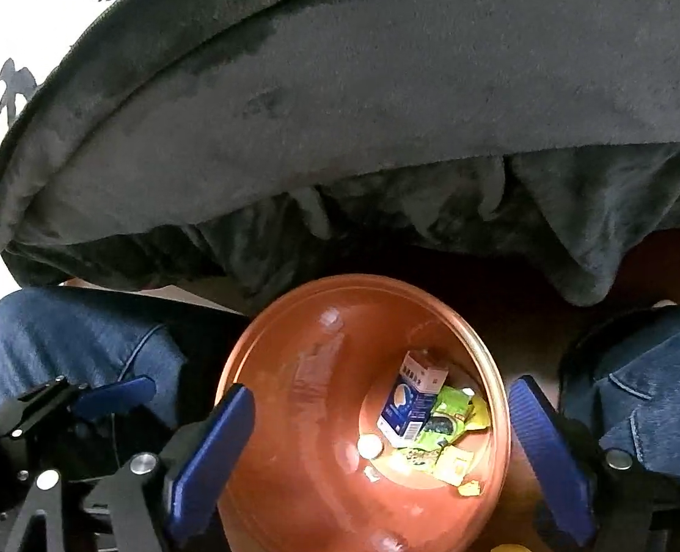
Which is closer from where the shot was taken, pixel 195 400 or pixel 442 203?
pixel 442 203

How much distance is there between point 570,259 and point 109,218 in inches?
13.27

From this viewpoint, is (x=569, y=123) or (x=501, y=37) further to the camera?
(x=569, y=123)

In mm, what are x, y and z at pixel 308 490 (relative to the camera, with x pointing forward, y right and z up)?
(332, -37, -213)

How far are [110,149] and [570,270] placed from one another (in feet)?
0.911

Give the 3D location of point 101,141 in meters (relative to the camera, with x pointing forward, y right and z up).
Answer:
(0.157, -0.125, 0.069)

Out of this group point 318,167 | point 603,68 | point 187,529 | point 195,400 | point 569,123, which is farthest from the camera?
point 195,400

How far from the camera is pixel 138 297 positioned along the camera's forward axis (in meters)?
0.350

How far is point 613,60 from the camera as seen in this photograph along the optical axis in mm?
88

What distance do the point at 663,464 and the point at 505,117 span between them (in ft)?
0.530

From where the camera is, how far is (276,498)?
11.73 inches

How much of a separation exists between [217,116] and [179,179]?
67mm

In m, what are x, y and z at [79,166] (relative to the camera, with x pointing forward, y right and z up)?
(0.174, -0.154, 0.064)

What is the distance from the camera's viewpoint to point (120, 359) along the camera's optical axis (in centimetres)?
28.1

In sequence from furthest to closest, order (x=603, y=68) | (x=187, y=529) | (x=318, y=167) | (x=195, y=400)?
(x=195, y=400) > (x=318, y=167) > (x=603, y=68) > (x=187, y=529)

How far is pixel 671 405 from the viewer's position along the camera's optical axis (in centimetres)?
11.3

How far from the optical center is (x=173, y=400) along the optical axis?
29.1 cm

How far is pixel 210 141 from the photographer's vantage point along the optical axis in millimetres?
169

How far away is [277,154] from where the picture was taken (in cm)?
17.7

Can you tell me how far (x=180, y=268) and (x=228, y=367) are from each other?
13.8 cm

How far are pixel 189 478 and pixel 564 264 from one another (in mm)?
227

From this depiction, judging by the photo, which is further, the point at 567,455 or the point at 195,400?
the point at 195,400

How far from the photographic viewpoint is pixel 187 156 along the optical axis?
0.181 meters
